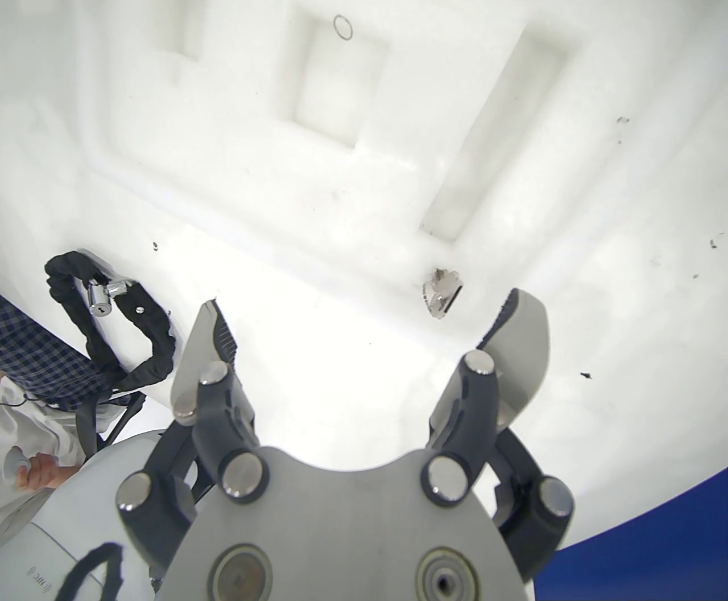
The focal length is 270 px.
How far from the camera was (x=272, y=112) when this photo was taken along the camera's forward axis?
14.3 cm

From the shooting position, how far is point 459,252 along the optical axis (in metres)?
0.14

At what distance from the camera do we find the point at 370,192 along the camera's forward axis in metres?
0.15

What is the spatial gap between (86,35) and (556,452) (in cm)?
52.2

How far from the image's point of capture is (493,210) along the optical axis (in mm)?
132

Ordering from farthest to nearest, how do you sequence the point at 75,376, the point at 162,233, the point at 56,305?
the point at 75,376 → the point at 56,305 → the point at 162,233

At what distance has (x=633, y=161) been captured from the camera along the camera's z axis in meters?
0.10

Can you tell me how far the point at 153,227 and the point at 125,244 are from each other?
5.4cm

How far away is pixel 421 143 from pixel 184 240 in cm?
22.4

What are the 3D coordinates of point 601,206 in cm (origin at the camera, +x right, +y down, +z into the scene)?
(11.2, -3.7, 11.5)

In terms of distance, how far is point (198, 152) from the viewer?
163 millimetres

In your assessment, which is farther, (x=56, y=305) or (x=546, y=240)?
(x=56, y=305)

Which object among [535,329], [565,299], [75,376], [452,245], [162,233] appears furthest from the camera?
[75,376]

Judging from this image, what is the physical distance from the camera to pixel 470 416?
0.235 feet

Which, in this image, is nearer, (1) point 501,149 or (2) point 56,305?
(1) point 501,149

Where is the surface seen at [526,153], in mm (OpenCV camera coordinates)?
(78, -61, 117)

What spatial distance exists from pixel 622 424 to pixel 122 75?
43.5 cm

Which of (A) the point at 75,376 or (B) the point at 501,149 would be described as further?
(A) the point at 75,376

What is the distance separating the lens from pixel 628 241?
145mm

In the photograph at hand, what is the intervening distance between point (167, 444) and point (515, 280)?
0.536ft

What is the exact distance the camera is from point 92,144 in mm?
227

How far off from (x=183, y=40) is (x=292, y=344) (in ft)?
0.76

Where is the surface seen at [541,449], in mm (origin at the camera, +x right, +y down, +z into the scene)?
(171, 148, 234)
